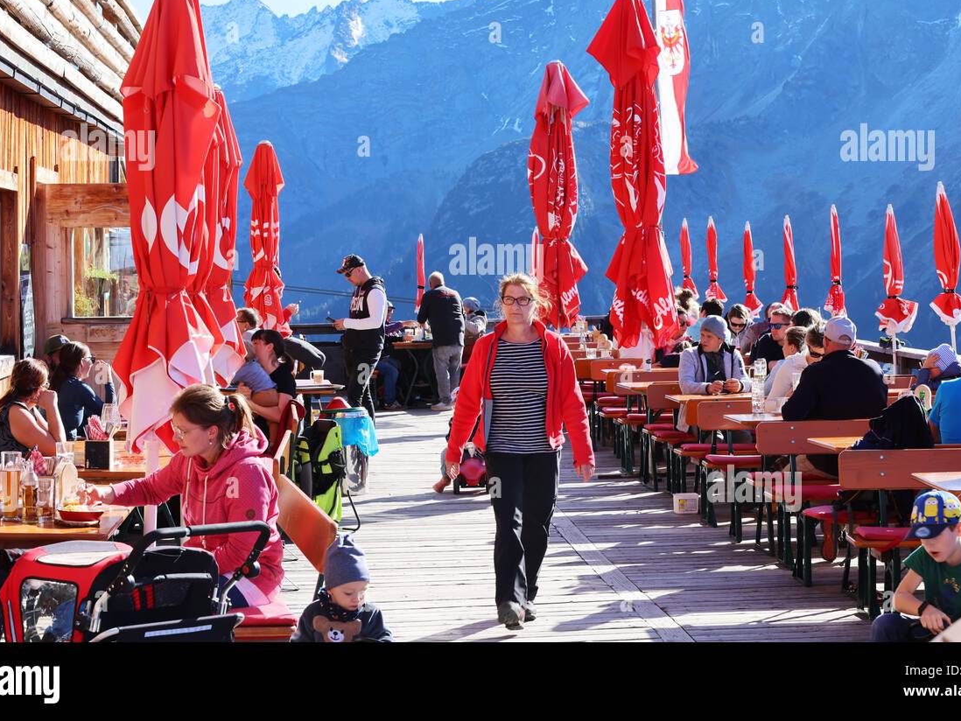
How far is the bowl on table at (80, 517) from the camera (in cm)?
487.5
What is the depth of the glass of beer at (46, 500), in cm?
493.0
